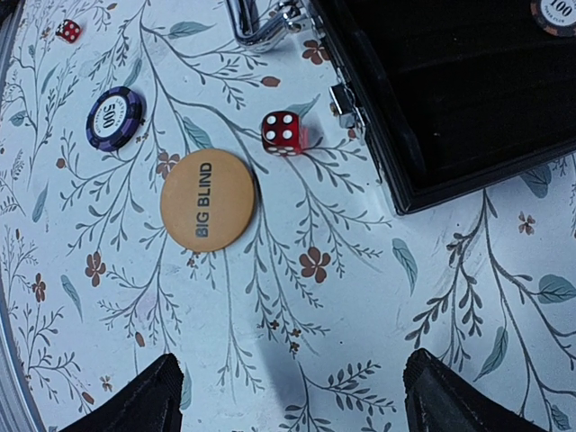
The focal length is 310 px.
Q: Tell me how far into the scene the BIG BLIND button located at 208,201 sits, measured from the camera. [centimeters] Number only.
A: 13.7
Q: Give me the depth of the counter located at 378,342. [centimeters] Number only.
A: 12.0
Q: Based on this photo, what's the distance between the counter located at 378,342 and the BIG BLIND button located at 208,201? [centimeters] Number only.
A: 9.8
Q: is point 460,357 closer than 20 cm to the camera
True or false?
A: true
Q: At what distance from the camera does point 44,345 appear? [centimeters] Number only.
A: 15.1
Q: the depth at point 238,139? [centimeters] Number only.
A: 14.2
